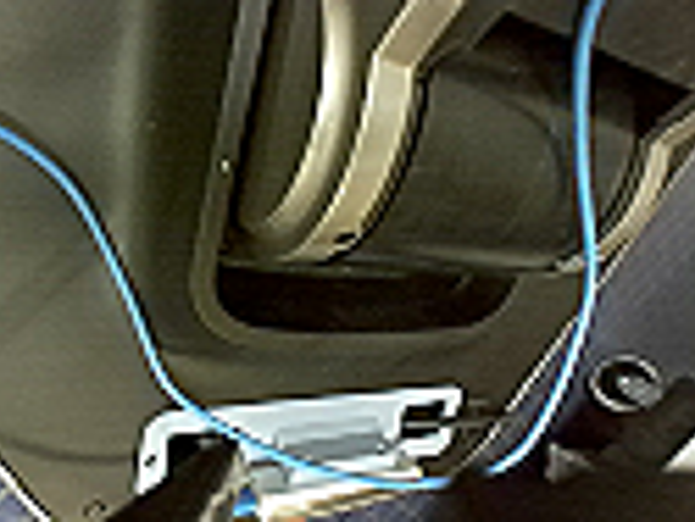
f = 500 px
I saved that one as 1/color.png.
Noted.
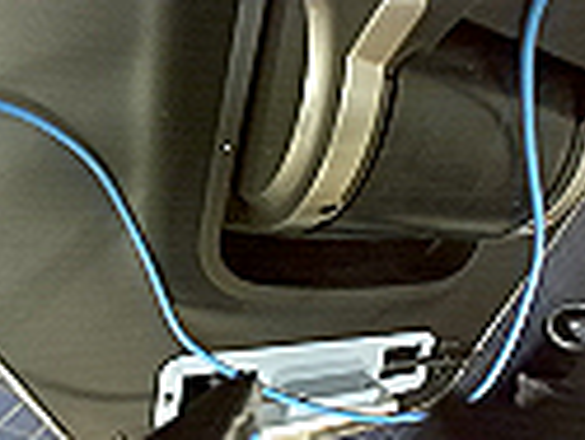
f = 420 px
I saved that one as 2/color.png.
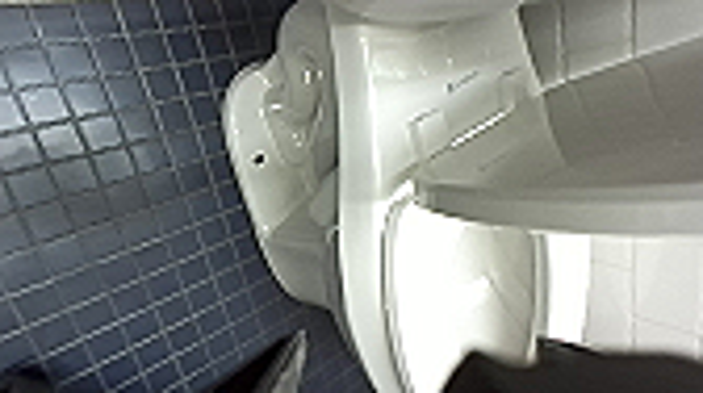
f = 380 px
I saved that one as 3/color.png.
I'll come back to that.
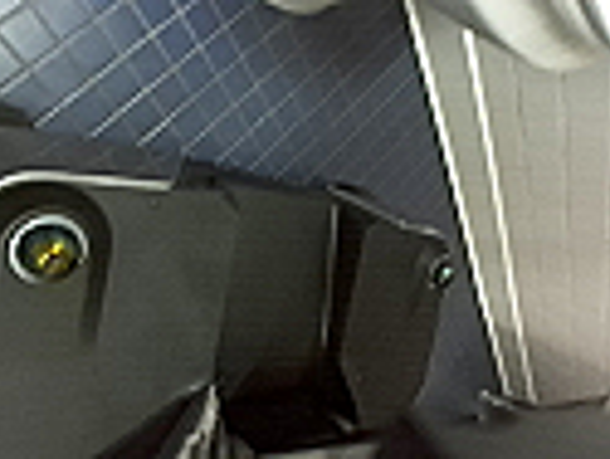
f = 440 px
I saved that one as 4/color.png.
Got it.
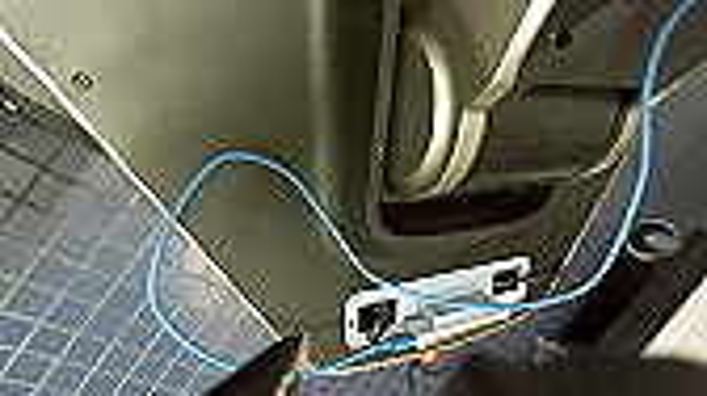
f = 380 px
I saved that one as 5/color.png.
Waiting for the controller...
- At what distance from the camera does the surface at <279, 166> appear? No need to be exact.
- About 27 centimeters
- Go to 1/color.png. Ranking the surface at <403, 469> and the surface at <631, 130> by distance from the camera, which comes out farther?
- The surface at <403, 469>
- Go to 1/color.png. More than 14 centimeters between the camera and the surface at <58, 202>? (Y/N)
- Y
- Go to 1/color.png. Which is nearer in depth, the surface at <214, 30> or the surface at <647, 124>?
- The surface at <214, 30>
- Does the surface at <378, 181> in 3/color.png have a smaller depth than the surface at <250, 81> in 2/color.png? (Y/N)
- N
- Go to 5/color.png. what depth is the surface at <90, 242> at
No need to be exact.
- About 53 centimeters
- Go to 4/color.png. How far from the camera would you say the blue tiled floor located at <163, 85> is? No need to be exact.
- About 61 centimeters
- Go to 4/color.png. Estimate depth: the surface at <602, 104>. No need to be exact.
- About 70 centimeters
